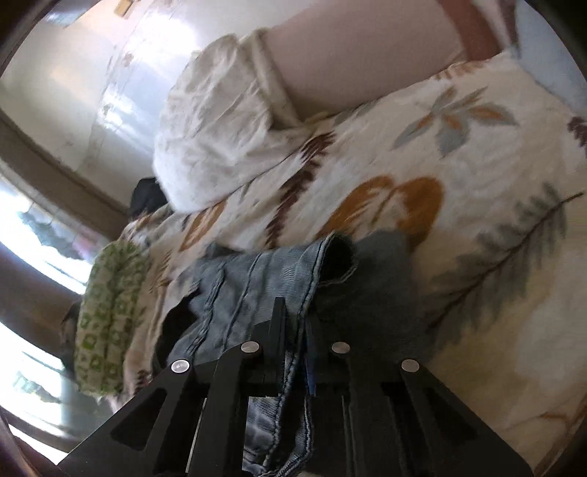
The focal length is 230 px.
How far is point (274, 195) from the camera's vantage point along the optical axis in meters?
0.318

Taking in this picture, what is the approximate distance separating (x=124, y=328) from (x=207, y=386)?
60.4 cm

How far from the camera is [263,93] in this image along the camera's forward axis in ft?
1.056

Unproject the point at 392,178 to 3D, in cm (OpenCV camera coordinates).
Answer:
(10.1, -6.6, 20.3)

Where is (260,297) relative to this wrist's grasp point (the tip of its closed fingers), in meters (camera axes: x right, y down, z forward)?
(-0.022, -0.002, 0.018)

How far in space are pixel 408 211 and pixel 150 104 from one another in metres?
1.160

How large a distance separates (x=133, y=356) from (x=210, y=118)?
0.506 metres

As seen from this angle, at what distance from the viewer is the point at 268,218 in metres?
0.300

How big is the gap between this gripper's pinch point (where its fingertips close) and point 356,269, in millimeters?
44

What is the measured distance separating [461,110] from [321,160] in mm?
203

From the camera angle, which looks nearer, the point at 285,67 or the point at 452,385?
the point at 452,385

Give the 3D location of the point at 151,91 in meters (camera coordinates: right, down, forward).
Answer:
(-0.638, -0.703, 0.701)

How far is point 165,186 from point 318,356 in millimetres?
568

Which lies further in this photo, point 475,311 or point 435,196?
point 435,196

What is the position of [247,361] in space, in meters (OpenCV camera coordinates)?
(-0.015, 0.040, 0.069)

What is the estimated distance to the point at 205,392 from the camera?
0.201 feet

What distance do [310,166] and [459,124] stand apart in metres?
0.204

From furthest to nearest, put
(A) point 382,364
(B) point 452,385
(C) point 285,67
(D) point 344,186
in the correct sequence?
(C) point 285,67, (D) point 344,186, (B) point 452,385, (A) point 382,364

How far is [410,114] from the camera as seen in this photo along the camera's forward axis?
22.8 centimetres

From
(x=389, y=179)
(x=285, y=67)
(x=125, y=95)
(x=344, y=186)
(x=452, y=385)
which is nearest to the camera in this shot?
(x=452, y=385)

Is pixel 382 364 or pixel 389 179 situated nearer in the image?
pixel 382 364

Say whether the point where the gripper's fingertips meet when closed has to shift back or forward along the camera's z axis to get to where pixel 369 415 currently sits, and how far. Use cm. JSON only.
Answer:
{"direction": "back", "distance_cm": 8.4}

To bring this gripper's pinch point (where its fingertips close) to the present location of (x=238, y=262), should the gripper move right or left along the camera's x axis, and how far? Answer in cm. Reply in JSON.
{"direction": "left", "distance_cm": 4.4}

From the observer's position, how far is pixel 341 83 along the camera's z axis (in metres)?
0.301

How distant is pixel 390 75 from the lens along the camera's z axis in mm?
266

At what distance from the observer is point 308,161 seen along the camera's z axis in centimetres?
30.5

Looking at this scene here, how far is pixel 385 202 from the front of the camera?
0.642 feet
